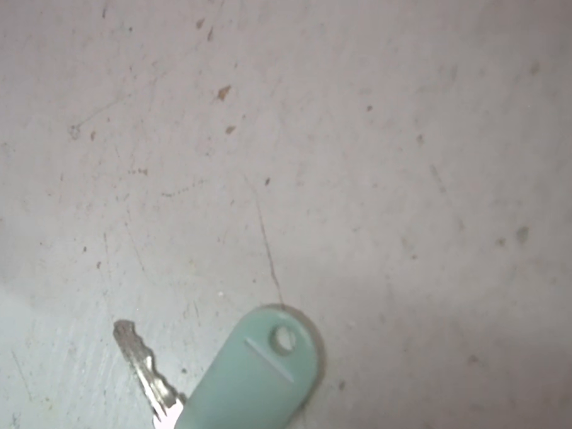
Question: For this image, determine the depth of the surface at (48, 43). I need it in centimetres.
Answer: 14.1 centimetres.

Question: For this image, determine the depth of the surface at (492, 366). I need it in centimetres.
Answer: 8.8 centimetres.

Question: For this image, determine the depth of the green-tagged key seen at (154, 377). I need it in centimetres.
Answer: 11.1 centimetres.

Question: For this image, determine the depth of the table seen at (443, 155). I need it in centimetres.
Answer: 9.6 centimetres.

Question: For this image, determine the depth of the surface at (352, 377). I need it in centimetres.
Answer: 9.5 centimetres.

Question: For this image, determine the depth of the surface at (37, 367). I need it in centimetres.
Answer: 12.7 centimetres.

